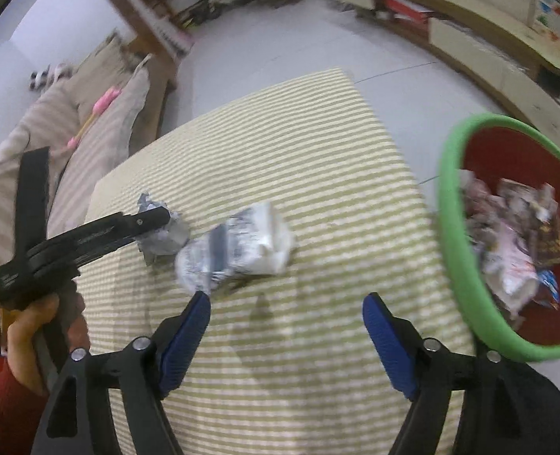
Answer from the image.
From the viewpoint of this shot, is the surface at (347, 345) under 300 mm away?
Yes.

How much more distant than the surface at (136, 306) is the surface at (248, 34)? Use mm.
Roughly 1379 mm.

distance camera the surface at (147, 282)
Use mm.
Roughly 248 mm.

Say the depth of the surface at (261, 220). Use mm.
Roughly 188 mm.

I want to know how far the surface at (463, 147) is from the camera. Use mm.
Roughly 150 mm.

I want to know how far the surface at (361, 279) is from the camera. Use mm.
Roughly 176 mm.

